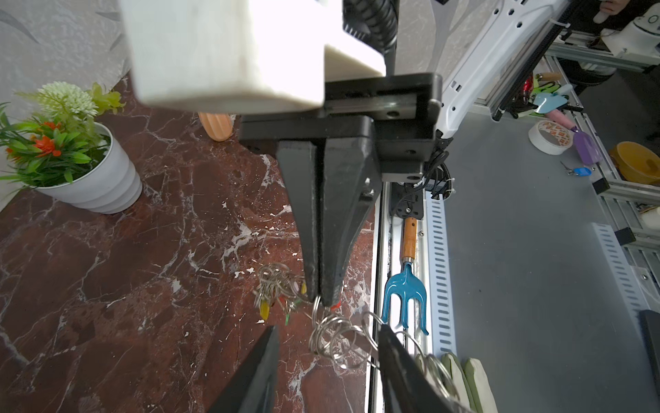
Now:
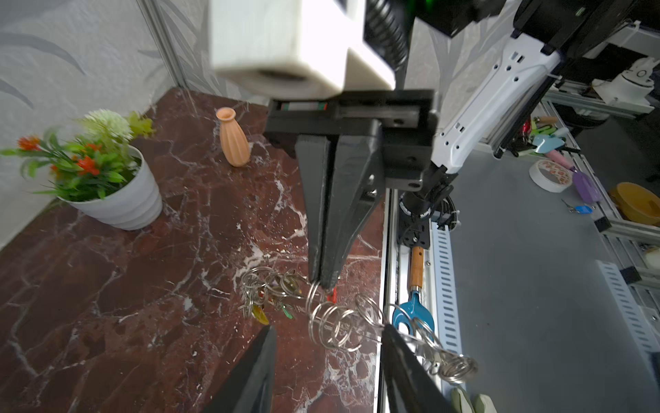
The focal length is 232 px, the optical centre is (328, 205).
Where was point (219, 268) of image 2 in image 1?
[206, 249]
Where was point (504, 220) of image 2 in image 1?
[501, 186]
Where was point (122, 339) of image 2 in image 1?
[111, 324]
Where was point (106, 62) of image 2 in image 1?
[61, 27]
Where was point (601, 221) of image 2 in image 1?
[600, 182]
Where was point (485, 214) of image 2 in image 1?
[481, 181]
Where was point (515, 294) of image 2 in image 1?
[509, 260]
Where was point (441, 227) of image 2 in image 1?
[436, 196]
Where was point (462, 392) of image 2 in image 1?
[453, 357]
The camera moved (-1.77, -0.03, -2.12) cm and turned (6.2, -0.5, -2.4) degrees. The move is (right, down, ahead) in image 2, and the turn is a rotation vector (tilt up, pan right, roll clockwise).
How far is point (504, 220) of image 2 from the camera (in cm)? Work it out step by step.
In image 1: (501, 186)
Lens distortion: small
With the camera's turn undone = (501, 186) rotated by (-6.2, 0.5, 2.4) degrees = (504, 218)
Disparity in y = 218 − 220 = -2 px, too small to triangulate
Estimated depth ≈ 55.8 cm
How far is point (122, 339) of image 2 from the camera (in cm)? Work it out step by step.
In image 1: (111, 324)
Lens distortion: small, but non-square pixels can throw off triangulation
Estimated depth ≈ 36.8 cm
